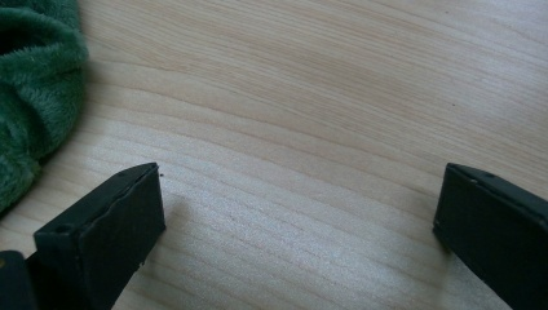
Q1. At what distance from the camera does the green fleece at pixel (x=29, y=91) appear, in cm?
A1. 10 cm

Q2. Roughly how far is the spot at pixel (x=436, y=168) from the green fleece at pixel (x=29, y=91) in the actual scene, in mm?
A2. 151 mm

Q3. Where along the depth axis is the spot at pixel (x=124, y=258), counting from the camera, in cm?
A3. 6 cm

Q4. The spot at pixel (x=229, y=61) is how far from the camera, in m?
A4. 0.13 m

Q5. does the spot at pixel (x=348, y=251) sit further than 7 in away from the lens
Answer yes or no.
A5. no

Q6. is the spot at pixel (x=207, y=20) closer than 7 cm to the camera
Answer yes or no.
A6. no

